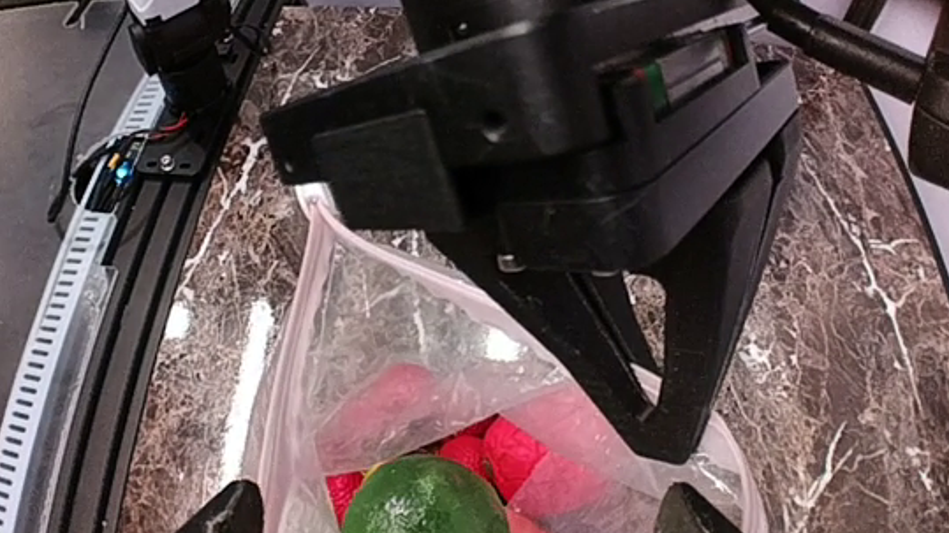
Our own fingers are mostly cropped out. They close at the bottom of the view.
To aim at the round green toy vegetable near <426, 532>, must I shift up or down in what my camera sees? Answer: down
For alignment with the round green toy vegetable near <426, 532>, would you move the gripper left or right? Answer: left
How far is the round green toy vegetable near <426, 532> from where the picture was taken, in millimetres? Leave out the unit. Answer: 174
